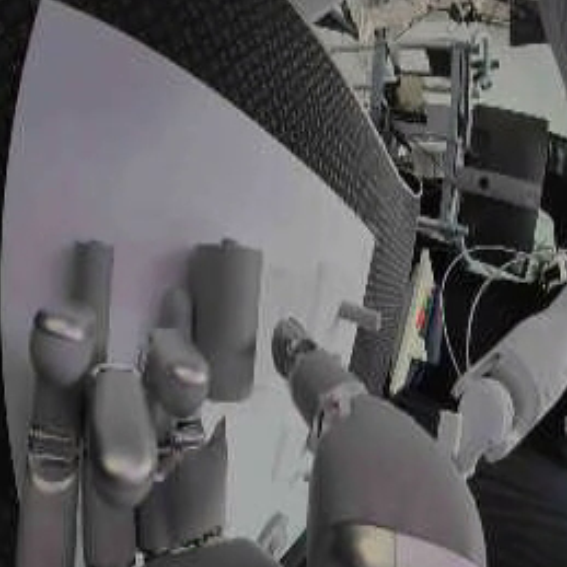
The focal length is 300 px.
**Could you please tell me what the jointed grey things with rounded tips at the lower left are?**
They appear to be the fingers of a robotic hand.

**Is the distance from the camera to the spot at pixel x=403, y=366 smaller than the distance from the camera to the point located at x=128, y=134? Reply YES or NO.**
NO

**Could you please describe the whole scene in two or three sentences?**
Grey robotic fingers reach over a pale, smooth surface where a dark grey, roughly cylindrical object and a few smaller items rest. A dark, woven-textured area borders the surface. In the background there is a cluttered area with a metal frame, cables and a pale jointed robot part.

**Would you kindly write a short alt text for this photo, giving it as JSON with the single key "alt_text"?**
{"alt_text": "A grey robotic hand reaching over a pale surface with a few grey objects, with cluttered equipment in the background"}

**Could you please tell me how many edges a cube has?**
A cube has twelve edges.

